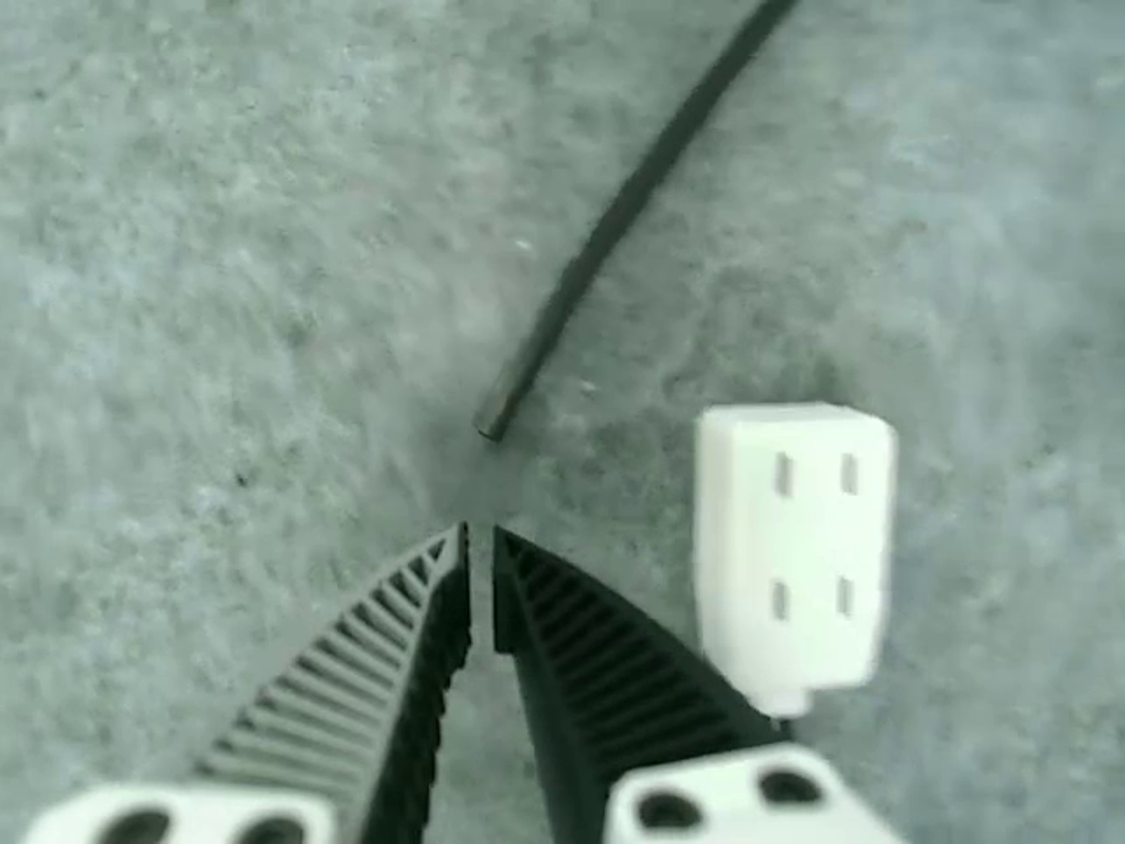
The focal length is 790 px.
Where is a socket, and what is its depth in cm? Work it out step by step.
Pixel: (793, 545)
Edges: (693, 557), (889, 563)
Span in the image = √((889 - 693)² + (563 - 557)²) = 196 px
Actual span ≈ 3.4 cm
Distance = focal length × actual span / span in the image = 790 × 3.4 / 196 = 13.7 cm
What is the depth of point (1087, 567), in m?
0.168
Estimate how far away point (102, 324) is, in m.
0.140
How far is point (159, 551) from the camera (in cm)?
14.0
